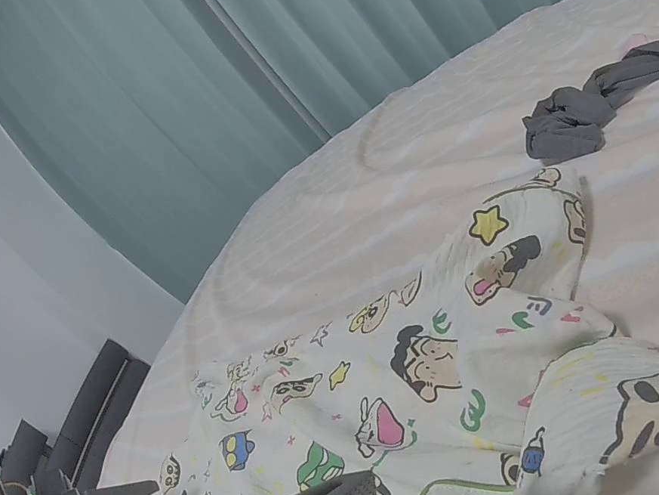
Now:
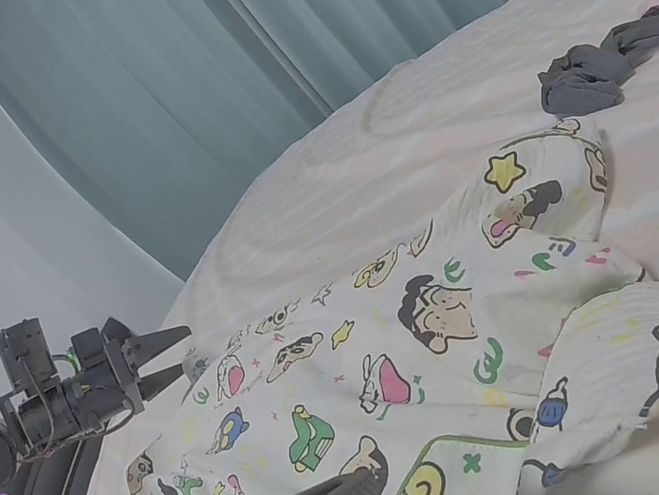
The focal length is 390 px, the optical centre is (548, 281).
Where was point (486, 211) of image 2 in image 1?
[470, 267]
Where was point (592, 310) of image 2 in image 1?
[568, 364]
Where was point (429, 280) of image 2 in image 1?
[418, 331]
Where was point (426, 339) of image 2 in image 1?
[417, 388]
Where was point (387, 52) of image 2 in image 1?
[383, 79]
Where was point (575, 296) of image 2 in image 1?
[552, 350]
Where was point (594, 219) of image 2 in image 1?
[572, 271]
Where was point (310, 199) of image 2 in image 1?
[307, 231]
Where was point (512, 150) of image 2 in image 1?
[496, 203]
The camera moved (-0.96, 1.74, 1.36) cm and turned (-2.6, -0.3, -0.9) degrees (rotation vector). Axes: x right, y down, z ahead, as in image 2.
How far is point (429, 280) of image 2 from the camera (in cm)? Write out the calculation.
Same point in image 1: (418, 331)
Lens distortion: small
Corrected for the turn = (418, 331) rotated by (2.6, 0.3, 0.9) degrees = (420, 311)
Parallax in y = 311 - 280 = 31 px
Pixels from centre = 311 - 281 = 30 px
Depth = (focal length * move down - pixels from centre * move ahead) / parallax = (390 * 1.74 - 30 * 1.36) / 31 = (678.6 - 40.8) / 31 = 637.8 / 31 = 20.6 cm
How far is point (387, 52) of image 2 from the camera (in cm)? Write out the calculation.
Same point in image 1: (383, 79)
Lens distortion: too large to triangulate
Depth ≈ 120.4 cm
